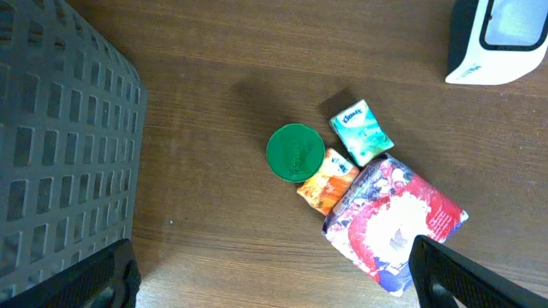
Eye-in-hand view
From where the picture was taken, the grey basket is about 231 mm away.
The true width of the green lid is 65 mm.
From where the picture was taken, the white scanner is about 319 mm away.
